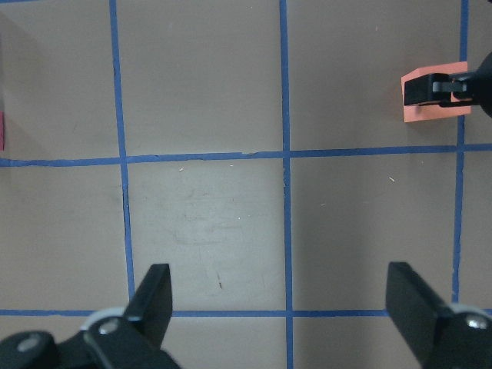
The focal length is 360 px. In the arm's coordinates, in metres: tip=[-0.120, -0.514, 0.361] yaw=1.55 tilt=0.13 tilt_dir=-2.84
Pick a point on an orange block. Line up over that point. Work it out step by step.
Orange block: at (431, 111)
Spot straight below the gripper: (277, 189)
Error right in the picture ~ 0.187 m
Error up in the picture ~ 0.098 m
Picture right, in the arm's axes = (cos(yaw), sin(yaw)) = (cos(1.55), sin(1.55)) = (0.021, 1.000)
Picture up, in the arm's axes = (-sin(yaw), cos(yaw)) = (-1.000, 0.021)
Move = error right * picture right + error up * picture up = 0.187 * (0.021, 1.000) + 0.098 * (-1.000, 0.021) = (-0.094, 0.189) m
New position = tip + move = (-0.120, -0.514) + (-0.094, 0.189) = (-0.214, -0.325) m
Length of the move = sqrt((-0.094)**2 + 0.189**2) = 0.211 m
Lined up before the move (within 0.02 m)? 0.211 >= 0.02, so no
